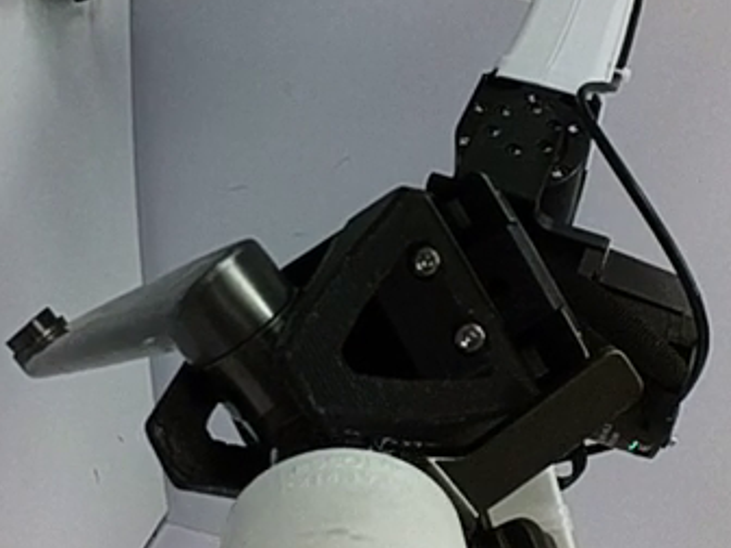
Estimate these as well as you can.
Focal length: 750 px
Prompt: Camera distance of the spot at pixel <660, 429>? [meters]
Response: 0.262

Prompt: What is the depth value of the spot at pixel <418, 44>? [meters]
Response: 0.697

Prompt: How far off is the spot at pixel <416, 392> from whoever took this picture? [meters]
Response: 0.152

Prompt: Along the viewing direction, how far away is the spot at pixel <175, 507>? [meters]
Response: 1.020

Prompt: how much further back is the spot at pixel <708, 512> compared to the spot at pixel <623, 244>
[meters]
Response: 0.115

